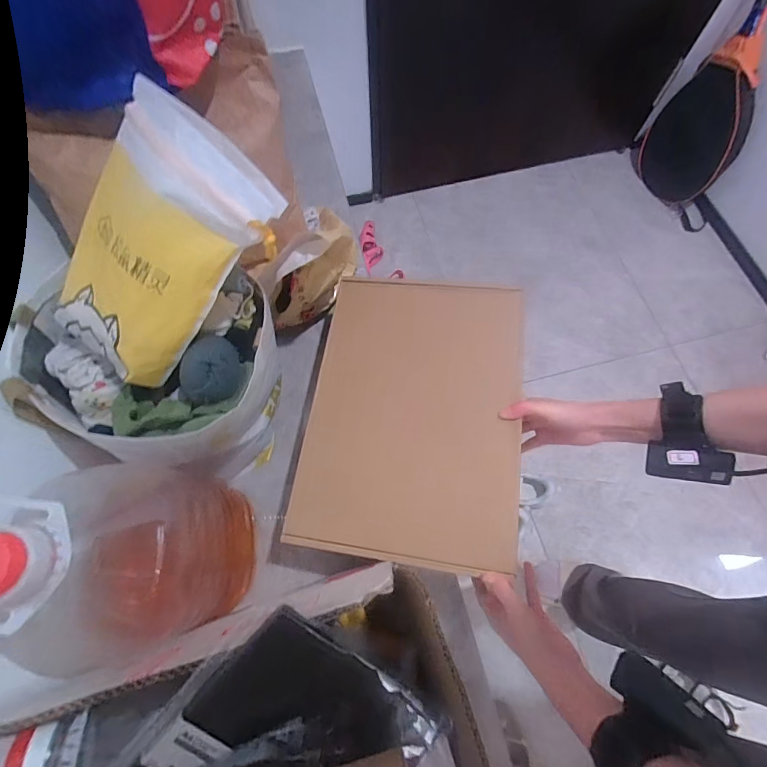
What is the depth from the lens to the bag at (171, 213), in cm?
39.7
